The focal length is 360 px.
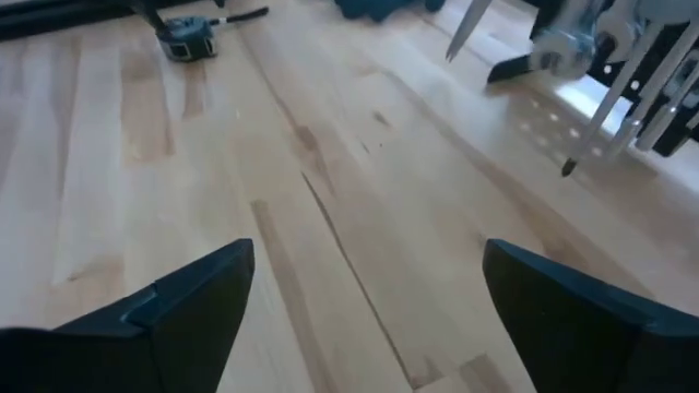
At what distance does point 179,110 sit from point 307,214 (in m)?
0.183

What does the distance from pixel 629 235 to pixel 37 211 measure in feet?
1.353

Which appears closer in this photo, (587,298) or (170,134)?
(587,298)

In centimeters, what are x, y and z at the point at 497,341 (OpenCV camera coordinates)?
(8.0, 7.9, 18.8)

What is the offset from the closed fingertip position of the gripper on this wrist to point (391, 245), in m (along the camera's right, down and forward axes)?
(0.018, 0.015, 0.121)

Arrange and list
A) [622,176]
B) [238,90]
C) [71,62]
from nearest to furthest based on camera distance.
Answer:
[622,176], [238,90], [71,62]

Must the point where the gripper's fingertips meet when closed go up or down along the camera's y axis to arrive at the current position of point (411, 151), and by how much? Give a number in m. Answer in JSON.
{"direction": "up", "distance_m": 0.053}

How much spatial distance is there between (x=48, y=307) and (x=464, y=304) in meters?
0.247

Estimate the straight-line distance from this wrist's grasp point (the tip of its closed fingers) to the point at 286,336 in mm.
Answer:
113

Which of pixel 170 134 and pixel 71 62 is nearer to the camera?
pixel 170 134

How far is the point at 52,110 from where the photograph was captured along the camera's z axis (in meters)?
0.346

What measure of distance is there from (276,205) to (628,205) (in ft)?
0.799

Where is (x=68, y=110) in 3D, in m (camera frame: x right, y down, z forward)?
(-0.274, -0.081, 0.345)

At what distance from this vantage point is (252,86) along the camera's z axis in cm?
35.6

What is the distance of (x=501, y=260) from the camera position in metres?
0.096

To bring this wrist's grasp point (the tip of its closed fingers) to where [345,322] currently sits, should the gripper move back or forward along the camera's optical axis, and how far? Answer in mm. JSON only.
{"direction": "forward", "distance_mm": 89}

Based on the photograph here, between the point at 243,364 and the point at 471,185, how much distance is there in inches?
7.44

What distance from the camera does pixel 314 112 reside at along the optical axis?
1.060ft

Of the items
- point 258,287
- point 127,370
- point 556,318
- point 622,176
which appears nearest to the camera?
point 127,370

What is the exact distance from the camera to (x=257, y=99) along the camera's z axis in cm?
34.1

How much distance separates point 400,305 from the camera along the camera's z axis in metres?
0.203

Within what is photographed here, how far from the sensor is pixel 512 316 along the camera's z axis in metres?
0.092

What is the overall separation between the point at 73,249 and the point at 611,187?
377mm

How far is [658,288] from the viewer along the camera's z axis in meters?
0.202

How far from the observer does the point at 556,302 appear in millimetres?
76

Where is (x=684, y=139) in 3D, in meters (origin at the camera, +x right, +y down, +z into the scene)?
(0.225, -0.036, 0.236)

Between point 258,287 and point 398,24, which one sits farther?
point 398,24
